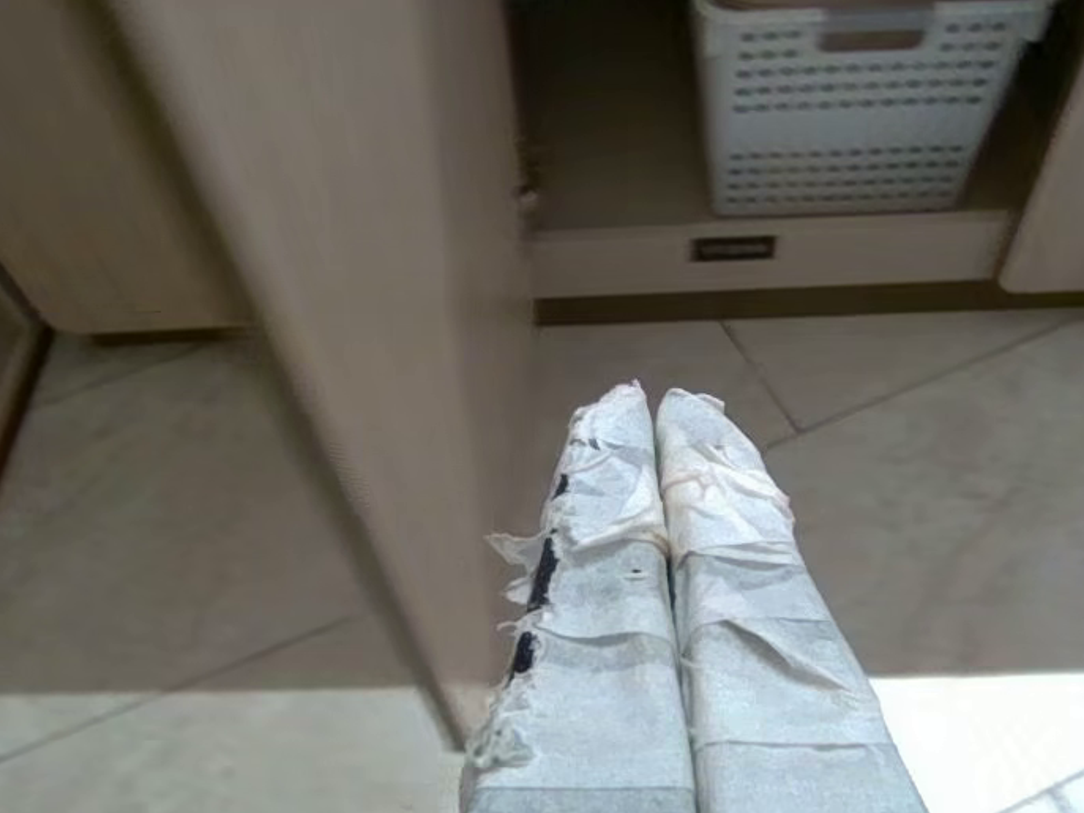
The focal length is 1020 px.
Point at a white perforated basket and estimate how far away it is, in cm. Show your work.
Position in the image: (841, 127)
Edges: (701, 92), (1019, 54)
Size in the image = √((1019 - 701)² + (92 - 54)²) = 320 px
True size ≈ 23.6 cm
Depth = focal length · true size / size in the image = 1020 · 23.6 / 320 = 75.2 cm
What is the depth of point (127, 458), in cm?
89.2
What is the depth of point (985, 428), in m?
0.854
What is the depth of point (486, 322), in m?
0.667
